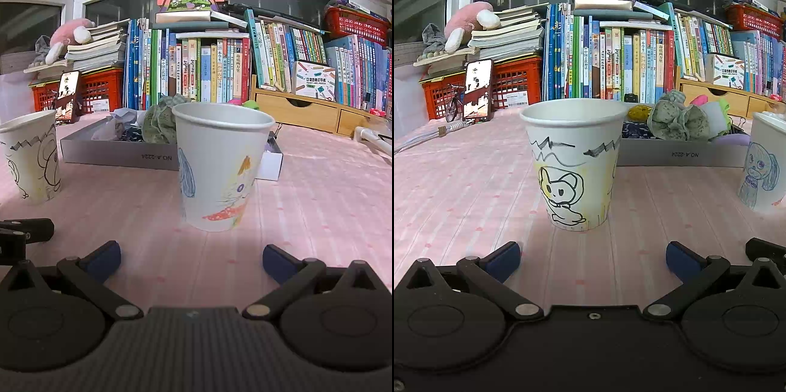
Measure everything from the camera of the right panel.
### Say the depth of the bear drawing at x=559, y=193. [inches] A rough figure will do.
6 inches

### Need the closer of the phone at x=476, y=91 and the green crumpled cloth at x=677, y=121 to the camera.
The green crumpled cloth

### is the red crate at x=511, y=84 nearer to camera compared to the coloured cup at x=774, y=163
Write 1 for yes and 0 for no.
0

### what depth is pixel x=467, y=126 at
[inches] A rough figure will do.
18 inches

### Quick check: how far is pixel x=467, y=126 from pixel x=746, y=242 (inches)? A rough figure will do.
22 inches

